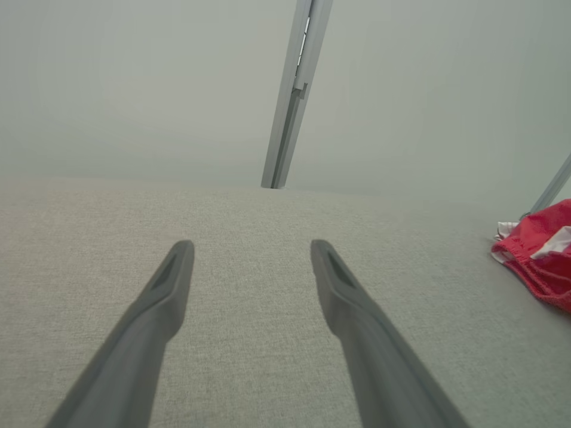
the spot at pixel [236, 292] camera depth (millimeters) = 240
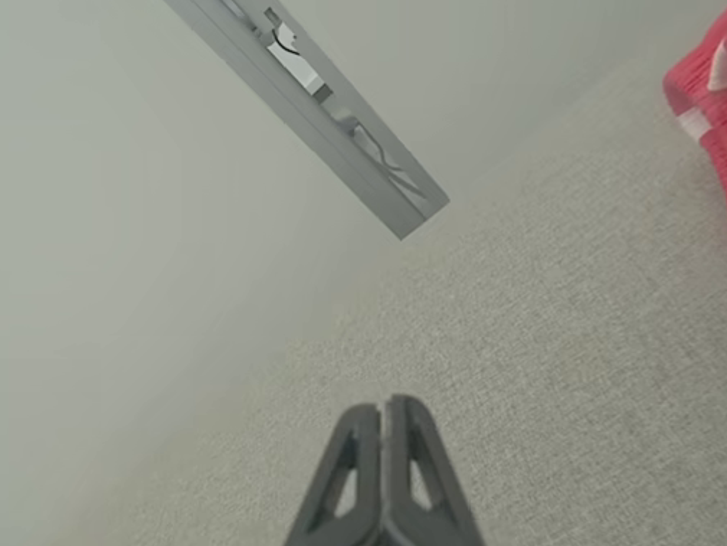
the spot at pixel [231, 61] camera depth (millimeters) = 619
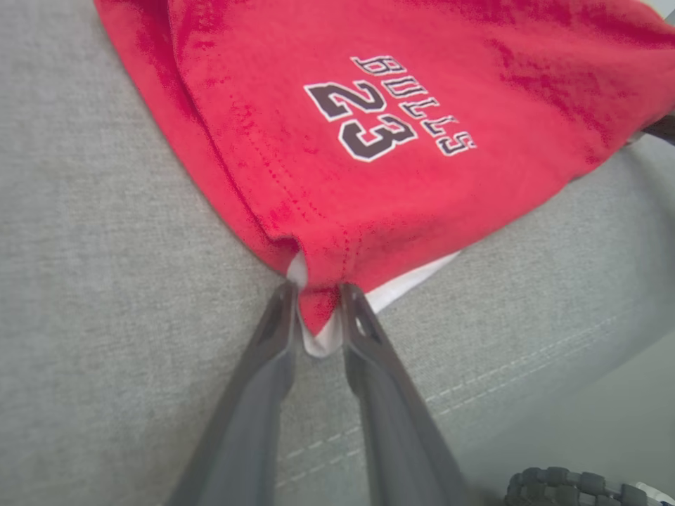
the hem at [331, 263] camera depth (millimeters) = 101
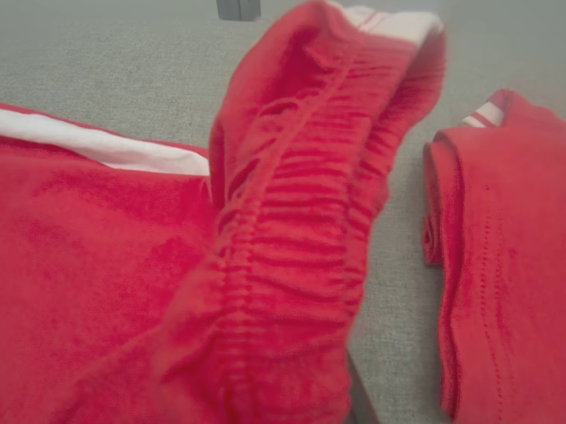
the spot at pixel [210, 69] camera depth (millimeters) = 244
